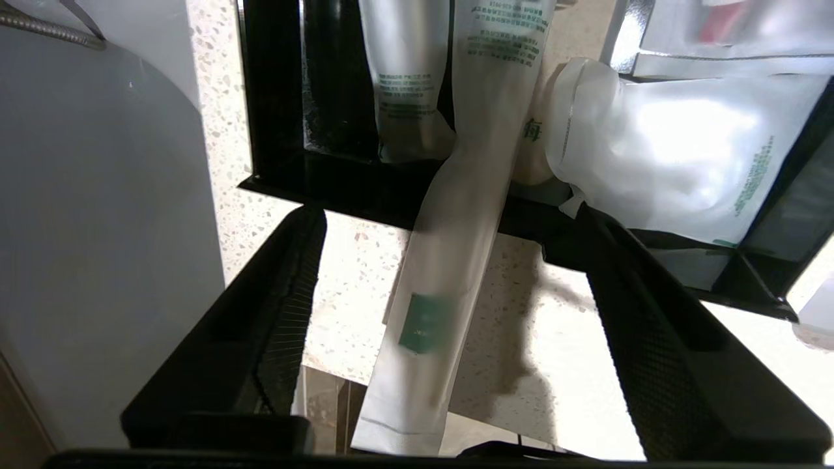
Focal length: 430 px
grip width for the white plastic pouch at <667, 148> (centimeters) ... 5.5
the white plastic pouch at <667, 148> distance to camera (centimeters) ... 15.1
